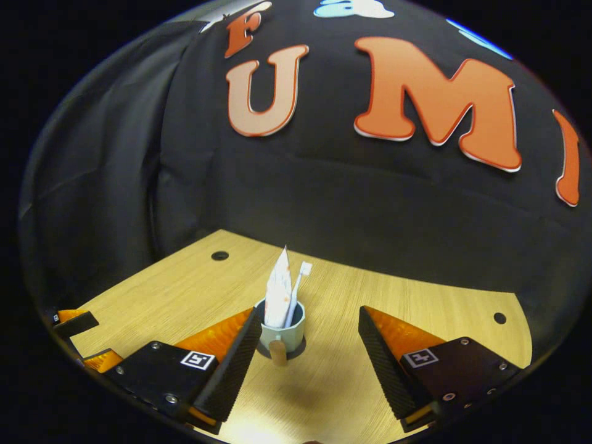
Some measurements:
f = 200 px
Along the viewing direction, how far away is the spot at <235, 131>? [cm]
44.4cm
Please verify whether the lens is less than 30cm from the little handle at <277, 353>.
yep
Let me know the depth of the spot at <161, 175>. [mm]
593mm
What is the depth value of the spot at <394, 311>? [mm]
369mm
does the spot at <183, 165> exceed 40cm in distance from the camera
yep
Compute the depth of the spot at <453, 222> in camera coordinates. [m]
0.321m
